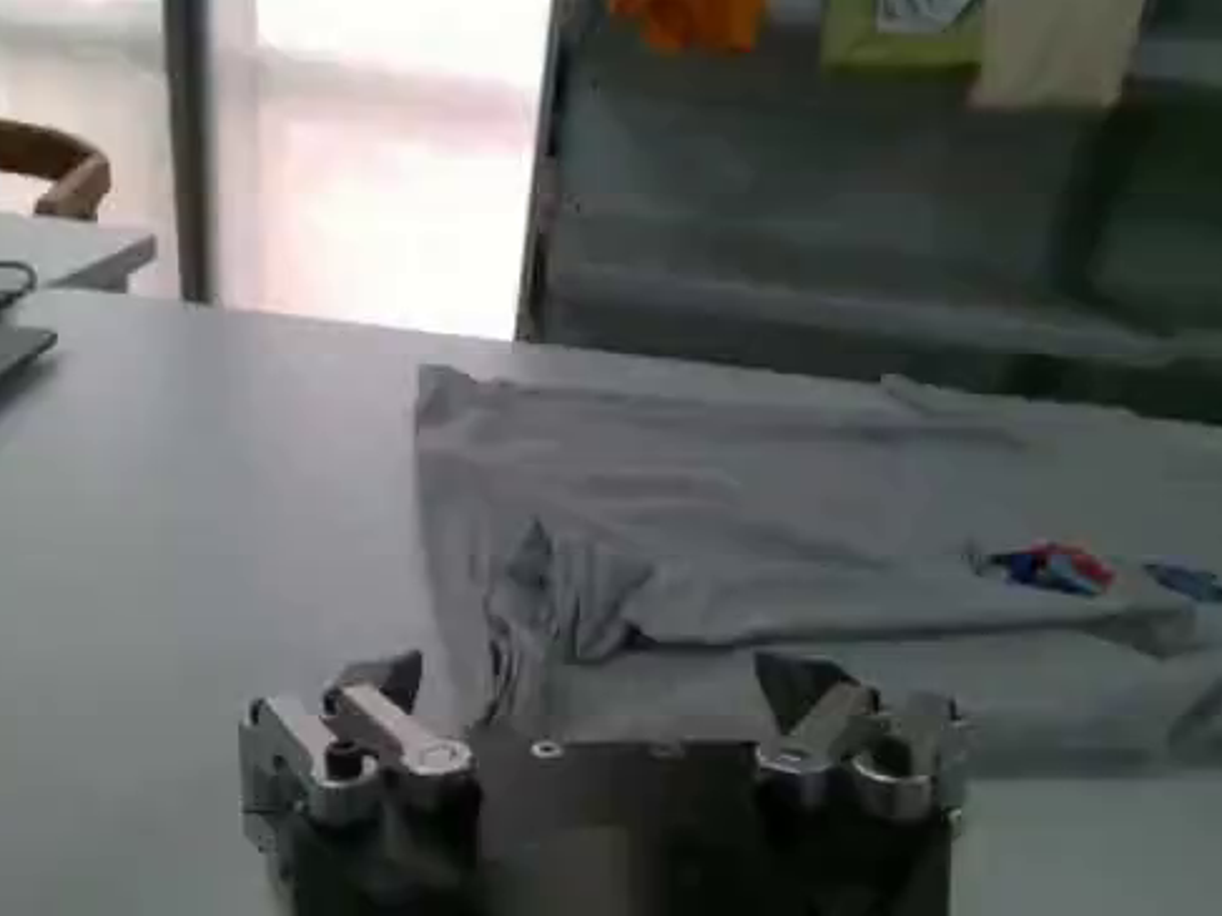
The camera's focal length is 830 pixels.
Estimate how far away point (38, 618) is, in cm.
27.0
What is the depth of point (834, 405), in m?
0.560
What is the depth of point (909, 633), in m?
0.322
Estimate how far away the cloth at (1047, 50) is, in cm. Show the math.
Real span: about 18.9 cm
Edge pixels: (982, 50), (1132, 50)
Span in pixels = 1132 - 982 = 150 px
Distance from the camera = focal length * real span / span in pixels = 830 * 18.9 / 150 = 104.6 cm
